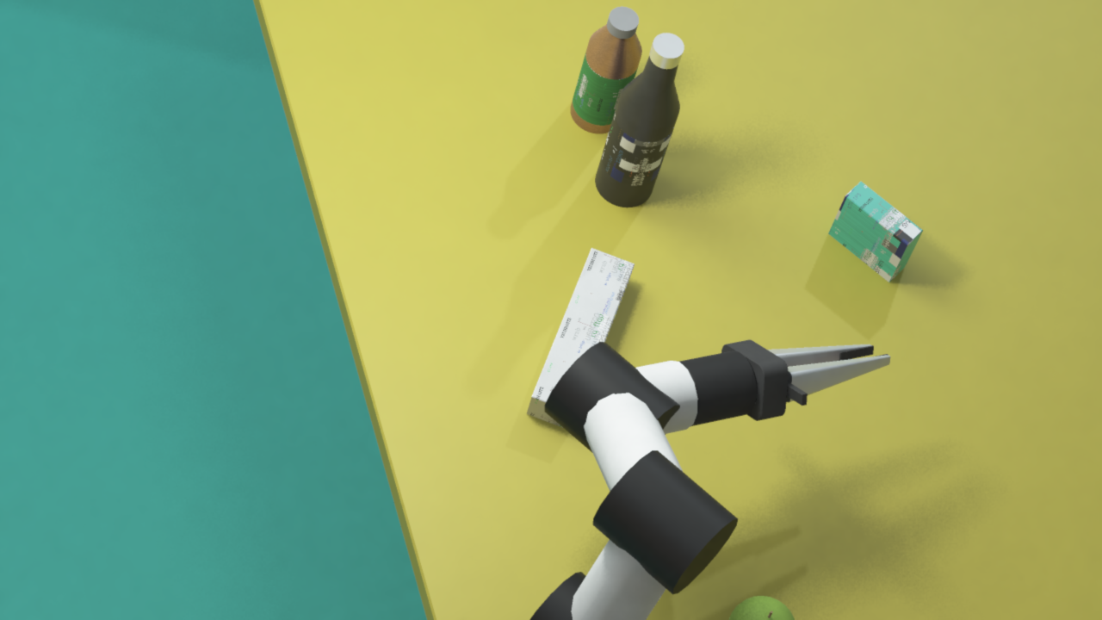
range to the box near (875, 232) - 271 cm.
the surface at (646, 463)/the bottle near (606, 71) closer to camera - The surface at (646, 463).
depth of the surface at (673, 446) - 260 cm.
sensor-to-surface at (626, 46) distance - 268 cm.
